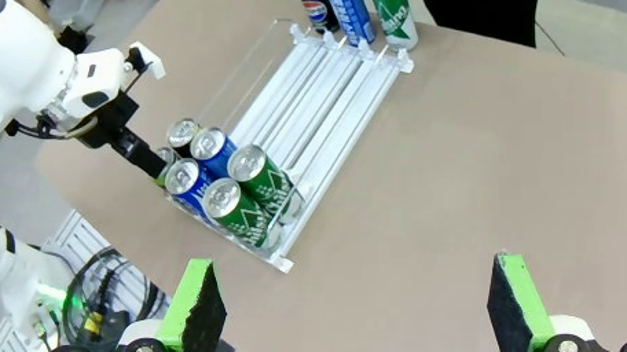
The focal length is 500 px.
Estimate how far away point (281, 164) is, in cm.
74.5
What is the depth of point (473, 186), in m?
0.645
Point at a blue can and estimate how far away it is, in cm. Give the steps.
Pixel: (212, 147)
Edge pixels: (202, 166), (227, 139)
Size in pixels = √((227 − 202)² + (166 − 139)²) = 37 px
Real size ≈ 4.8 cm
Distance from the camera = focal length × real size ÷ size in pixels = 500 × 4.8 ÷ 37 = 64.9 cm
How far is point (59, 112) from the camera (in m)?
0.500
